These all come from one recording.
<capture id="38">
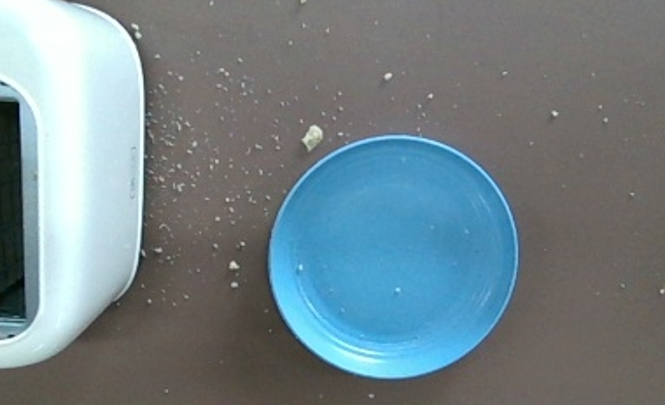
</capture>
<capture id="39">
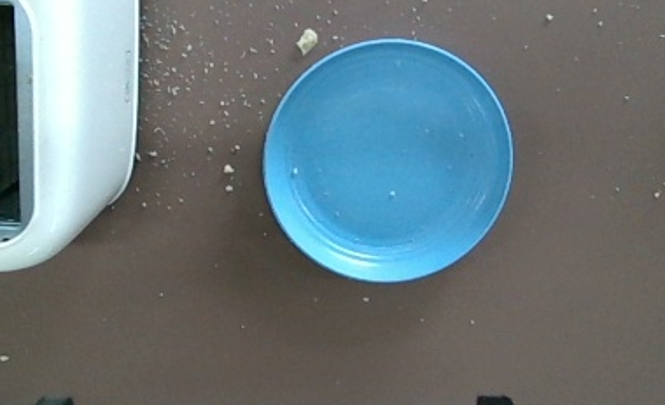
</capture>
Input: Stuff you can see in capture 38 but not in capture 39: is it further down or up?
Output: Up
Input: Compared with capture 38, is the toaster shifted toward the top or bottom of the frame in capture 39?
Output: Top
